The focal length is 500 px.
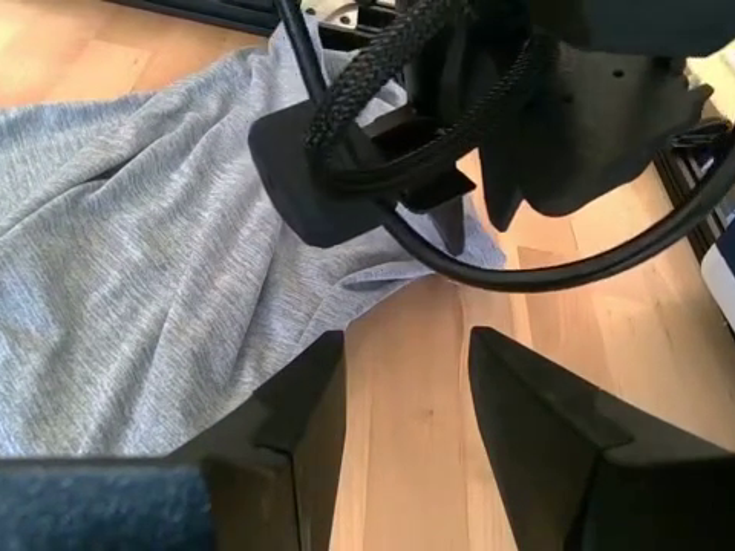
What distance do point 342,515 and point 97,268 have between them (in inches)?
6.80

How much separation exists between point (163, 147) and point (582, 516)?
1.016 feet

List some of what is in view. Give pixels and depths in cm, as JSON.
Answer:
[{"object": "table", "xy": [405, 406], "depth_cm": 25.3}]

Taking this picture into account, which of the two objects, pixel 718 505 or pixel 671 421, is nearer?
pixel 718 505

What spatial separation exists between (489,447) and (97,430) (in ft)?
0.594

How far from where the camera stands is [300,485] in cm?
6.4

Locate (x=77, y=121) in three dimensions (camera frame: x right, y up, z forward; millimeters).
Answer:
(-188, 99, 314)

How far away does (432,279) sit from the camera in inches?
12.09

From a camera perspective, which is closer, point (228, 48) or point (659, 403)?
point (659, 403)

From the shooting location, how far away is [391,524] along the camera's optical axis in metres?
0.218

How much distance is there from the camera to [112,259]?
0.257 m

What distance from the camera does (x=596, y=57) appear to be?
6.07 inches

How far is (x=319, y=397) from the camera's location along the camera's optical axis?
0.241 ft

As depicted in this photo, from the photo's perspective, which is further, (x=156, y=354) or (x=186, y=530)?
(x=156, y=354)

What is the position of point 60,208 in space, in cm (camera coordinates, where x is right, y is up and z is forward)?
(-16.3, 3.5, 25.8)

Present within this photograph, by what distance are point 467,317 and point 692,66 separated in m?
0.432

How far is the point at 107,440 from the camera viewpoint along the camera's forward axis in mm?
206

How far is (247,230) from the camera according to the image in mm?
279
